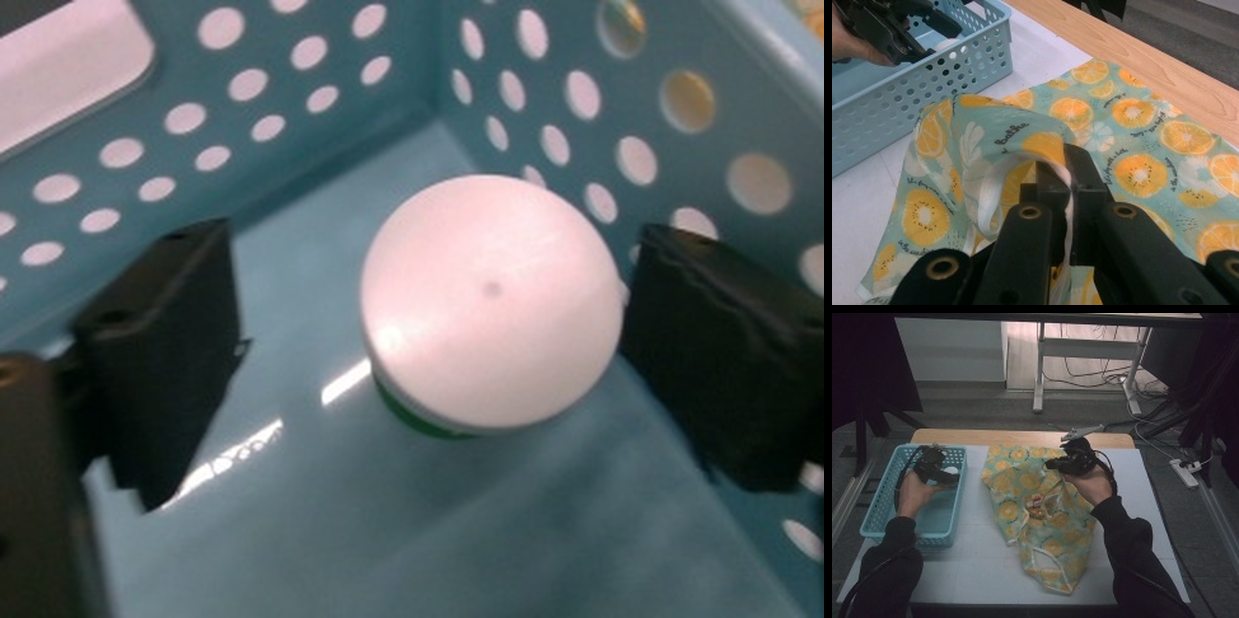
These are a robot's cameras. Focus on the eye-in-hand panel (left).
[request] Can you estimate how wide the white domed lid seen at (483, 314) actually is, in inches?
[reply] Around 1.6 inches across.
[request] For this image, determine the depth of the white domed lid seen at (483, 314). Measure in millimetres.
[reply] That's 85 millimetres.
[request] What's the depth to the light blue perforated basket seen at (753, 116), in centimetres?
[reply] It's about 7.1 centimetres away.
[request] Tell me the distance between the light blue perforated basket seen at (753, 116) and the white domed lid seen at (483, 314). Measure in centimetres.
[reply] Roughly 4.4 centimetres.
